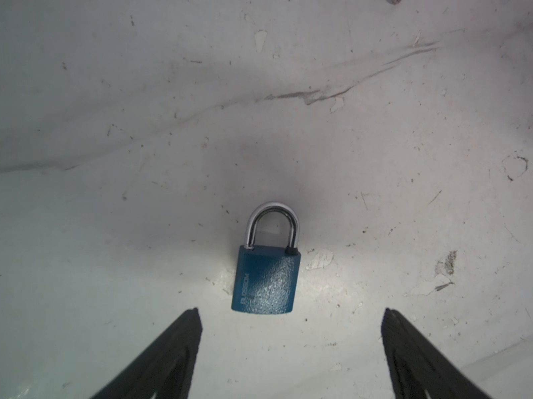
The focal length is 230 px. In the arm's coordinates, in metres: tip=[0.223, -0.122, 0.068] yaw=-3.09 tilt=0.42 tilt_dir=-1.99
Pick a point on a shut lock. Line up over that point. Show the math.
Shut lock: at (265, 280)
Spot straight below the gripper: (278, 281)
Error right in the image ≈ -0.008 m
Error up in the image ≈ 0.002 m
Image right, in the arm's axes = (cos(yaw), sin(yaw)) = (cos(-3.09), sin(-3.09)) = (-0.999, -0.052)
Image up, in the arm's axes = (-sin(yaw), cos(yaw)) = (0.052, -0.999)
Move = error right · image right + error up · image up = -0.008 · (-0.999, -0.052) + 0.002 · (0.052, -0.999) = (0.008, -0.002) m
Target = tip + move = (0.223, -0.122) + (0.008, -0.002) = (0.231, -0.124) m
Distance to move = √(0.008² + (-0.002)²) = 0.008 m
Lined up to begin with (within 0.02 m)? 0.008 < 0.02, so yes
